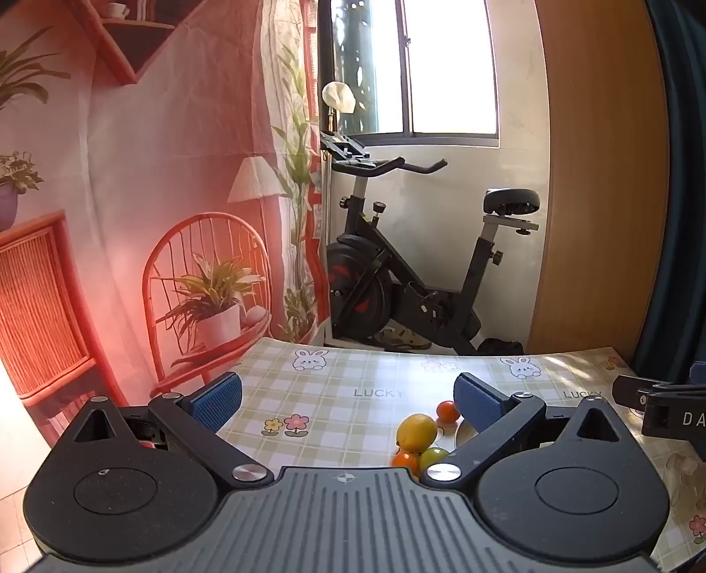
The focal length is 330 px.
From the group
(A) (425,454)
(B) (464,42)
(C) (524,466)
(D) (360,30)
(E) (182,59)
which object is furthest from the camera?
(D) (360,30)

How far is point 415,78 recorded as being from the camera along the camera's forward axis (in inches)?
52.35

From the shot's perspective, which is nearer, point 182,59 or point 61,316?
point 61,316

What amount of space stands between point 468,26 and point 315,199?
1.143m

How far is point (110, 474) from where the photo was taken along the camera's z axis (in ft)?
0.165

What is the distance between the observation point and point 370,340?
1.548 meters

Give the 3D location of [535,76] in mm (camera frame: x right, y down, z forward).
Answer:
(751, -881, 929)

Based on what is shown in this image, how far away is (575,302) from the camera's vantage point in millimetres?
657

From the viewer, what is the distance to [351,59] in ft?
4.845

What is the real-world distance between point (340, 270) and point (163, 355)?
938 mm

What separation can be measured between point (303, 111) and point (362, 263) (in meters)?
0.662

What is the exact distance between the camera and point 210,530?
0.043 meters

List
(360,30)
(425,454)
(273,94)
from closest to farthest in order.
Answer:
(425,454) < (273,94) < (360,30)

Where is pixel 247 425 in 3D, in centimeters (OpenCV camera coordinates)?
(-16.1, 20.8, 50.0)

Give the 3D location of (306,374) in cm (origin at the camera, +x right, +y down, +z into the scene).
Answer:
(-7.7, 14.8, 63.0)

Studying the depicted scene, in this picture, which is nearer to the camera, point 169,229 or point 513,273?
point 169,229

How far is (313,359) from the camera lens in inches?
26.85

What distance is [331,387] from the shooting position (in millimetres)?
592

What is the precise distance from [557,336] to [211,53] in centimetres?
111.7

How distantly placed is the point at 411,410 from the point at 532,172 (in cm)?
108.3

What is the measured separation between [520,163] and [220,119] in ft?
3.560

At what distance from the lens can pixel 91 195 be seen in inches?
17.32

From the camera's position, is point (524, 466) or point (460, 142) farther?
point (460, 142)
